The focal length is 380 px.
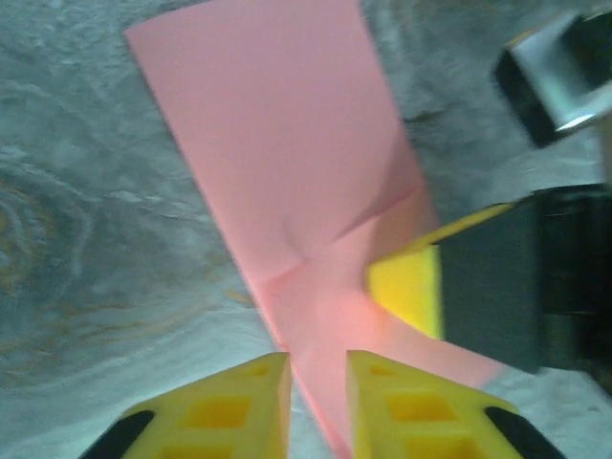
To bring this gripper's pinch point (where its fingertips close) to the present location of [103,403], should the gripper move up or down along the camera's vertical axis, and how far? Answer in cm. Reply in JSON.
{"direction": "down", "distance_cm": 2.3}

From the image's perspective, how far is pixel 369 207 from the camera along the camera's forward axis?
16.9 cm

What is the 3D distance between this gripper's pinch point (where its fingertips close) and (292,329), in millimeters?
62

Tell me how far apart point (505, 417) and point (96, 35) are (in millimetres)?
150

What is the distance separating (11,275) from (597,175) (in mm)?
319

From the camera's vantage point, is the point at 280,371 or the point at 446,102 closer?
the point at 280,371

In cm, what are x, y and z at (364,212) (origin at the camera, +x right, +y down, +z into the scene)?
(2.4, -0.8, 16.8)

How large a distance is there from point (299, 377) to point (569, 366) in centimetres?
9.9

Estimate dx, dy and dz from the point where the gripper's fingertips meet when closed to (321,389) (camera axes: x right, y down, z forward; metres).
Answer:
(0.003, 0.034, 0.068)

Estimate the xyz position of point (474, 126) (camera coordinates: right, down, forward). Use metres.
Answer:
(0.087, -0.055, 0.197)

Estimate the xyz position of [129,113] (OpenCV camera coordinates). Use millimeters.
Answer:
(-61, -39, 125)

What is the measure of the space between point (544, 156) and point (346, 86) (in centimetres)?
14.1

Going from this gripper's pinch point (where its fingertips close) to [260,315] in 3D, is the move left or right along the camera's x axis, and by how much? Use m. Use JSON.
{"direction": "left", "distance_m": 0.021}

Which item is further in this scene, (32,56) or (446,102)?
(446,102)

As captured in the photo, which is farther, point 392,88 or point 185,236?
point 392,88

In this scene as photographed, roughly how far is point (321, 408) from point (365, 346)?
3.3cm

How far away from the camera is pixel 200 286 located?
13.7 cm

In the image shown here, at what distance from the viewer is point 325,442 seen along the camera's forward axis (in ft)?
0.533

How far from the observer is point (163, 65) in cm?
13.0

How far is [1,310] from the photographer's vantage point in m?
0.112

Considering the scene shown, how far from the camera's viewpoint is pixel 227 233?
0.463 ft

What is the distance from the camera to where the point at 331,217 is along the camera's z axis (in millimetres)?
161

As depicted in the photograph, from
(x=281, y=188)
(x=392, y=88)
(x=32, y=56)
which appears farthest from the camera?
(x=392, y=88)

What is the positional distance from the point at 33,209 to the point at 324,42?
124 mm

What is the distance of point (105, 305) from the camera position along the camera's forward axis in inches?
4.87

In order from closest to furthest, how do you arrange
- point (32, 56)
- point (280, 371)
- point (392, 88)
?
1. point (280, 371)
2. point (32, 56)
3. point (392, 88)

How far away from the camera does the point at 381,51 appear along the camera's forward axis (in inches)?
6.69
